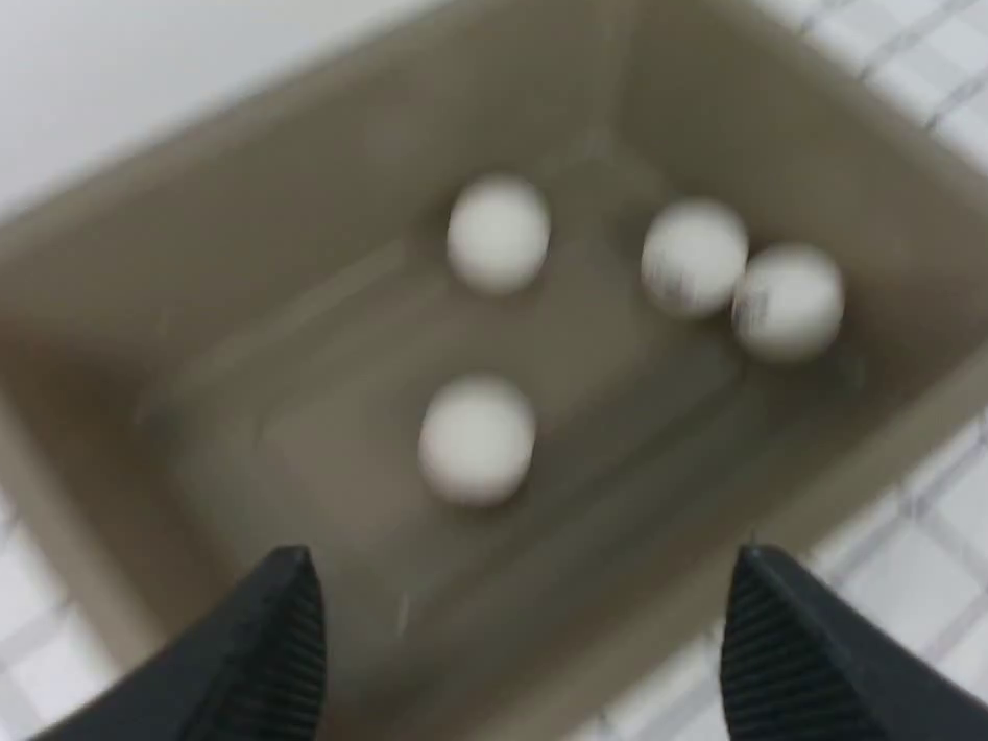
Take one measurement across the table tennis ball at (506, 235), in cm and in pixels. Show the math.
Physical size: about 3.9 cm
Edge pixels: (448, 235), (549, 235)
Size in the image = 549 - 448 = 101 px
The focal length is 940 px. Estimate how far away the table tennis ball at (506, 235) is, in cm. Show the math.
Distance from the camera = focal length * physical size / size in the image = 940 * 3.9 / 101 = 36.3 cm
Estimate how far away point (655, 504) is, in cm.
33.8
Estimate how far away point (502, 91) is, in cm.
35.5
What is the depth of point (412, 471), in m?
0.341
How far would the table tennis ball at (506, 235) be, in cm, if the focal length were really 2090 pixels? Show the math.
Distance from the camera = focal length * physical size / size in the image = 2090 * 3.9 / 101 = 80.7 cm
